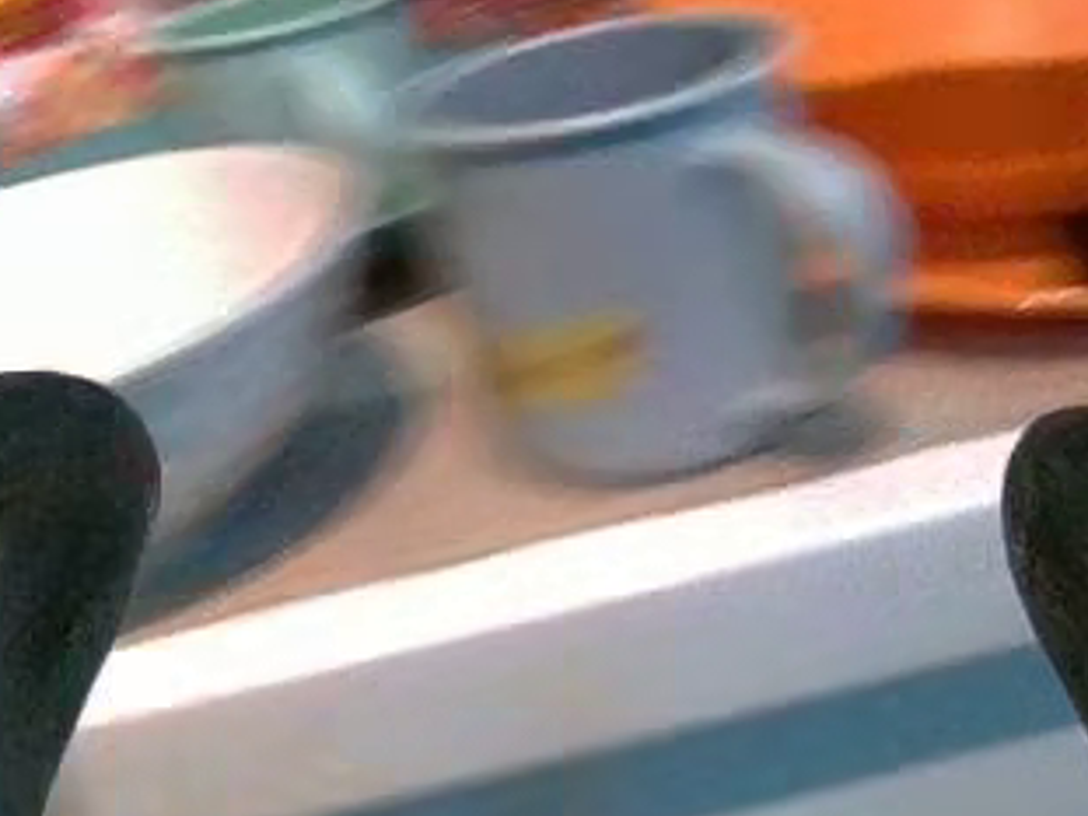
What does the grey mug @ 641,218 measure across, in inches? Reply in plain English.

The grey mug @ 641,218 is roughly 3.3 in across.

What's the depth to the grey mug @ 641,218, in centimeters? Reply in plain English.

The distance between the lens and the grey mug @ 641,218 is 26.2 cm.

